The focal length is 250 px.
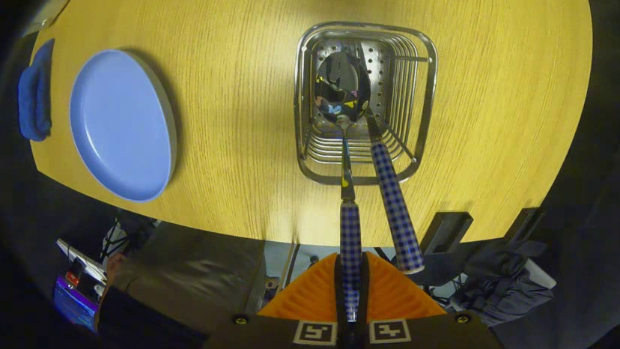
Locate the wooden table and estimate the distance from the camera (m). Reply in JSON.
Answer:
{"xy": [228, 31], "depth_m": 0.195}

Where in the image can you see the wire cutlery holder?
[427, 97]

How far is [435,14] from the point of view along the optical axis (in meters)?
0.164

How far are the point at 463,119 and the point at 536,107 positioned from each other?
0.118 meters

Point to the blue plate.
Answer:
(120, 125)

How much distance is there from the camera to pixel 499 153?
0.238 m

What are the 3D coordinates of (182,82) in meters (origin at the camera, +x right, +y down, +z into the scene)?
(-0.146, -0.111, 0.227)

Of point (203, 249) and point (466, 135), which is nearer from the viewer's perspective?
point (466, 135)

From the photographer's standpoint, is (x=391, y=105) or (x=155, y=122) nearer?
(x=391, y=105)

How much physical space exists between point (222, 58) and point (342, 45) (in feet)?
0.394

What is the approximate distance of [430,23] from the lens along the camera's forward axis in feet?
0.562

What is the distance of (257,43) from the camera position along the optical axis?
201mm

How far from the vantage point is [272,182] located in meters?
0.284

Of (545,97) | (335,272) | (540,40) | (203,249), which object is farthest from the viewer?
(203,249)

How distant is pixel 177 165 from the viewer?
11.26 inches

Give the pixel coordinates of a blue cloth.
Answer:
(34, 93)

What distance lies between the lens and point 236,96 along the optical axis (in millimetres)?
232

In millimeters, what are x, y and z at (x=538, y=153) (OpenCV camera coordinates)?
(313, -29, 231)

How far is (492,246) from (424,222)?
0.588 meters

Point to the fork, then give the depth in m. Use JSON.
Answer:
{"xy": [394, 199], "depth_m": 0.129}

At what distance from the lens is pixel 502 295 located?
489 mm

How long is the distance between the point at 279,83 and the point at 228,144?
96 mm

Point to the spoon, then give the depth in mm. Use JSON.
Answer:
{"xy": [342, 90], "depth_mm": 197}
